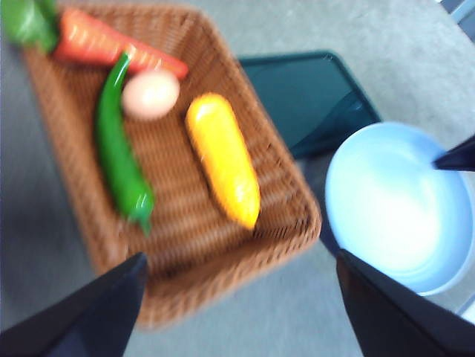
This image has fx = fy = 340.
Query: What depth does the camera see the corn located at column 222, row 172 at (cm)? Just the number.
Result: 31.7
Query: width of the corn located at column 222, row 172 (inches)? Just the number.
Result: 1.9
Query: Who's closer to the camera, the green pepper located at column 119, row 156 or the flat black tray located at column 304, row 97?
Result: green pepper
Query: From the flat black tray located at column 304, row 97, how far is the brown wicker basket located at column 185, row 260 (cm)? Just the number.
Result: 30.3
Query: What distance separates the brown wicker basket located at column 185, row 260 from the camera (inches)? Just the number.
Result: 11.9
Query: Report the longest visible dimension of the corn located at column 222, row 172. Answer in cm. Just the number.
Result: 14.2
